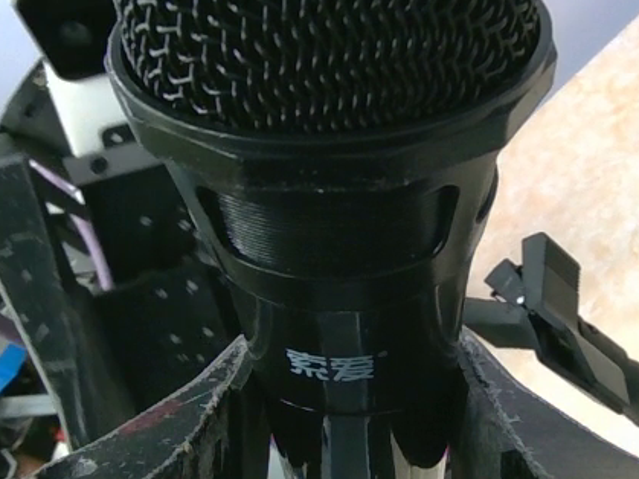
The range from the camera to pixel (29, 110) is 0.279 meters.
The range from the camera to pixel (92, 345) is 0.202 meters.
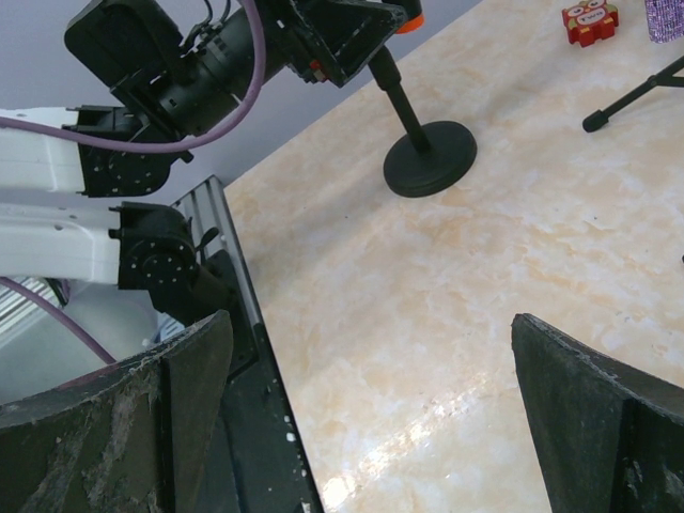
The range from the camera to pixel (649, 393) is 0.080 meters.
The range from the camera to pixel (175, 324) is 0.581 meters.
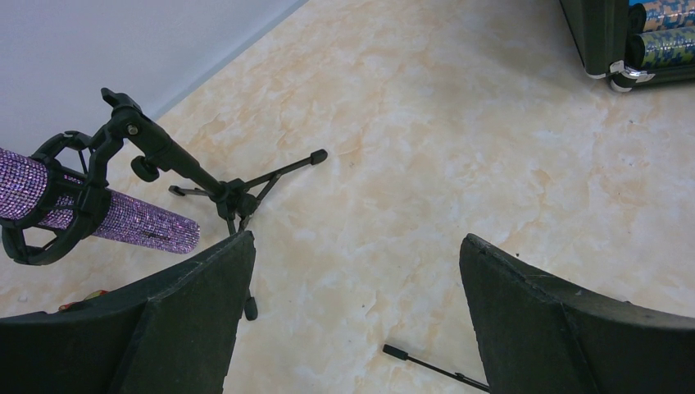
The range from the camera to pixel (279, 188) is 0.419 meters.
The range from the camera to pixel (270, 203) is 0.413 meters.
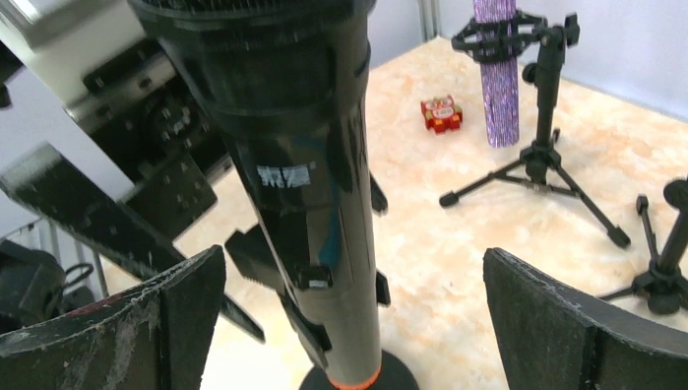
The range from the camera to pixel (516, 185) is 0.508 meters.
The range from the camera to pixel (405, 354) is 0.388 meters.
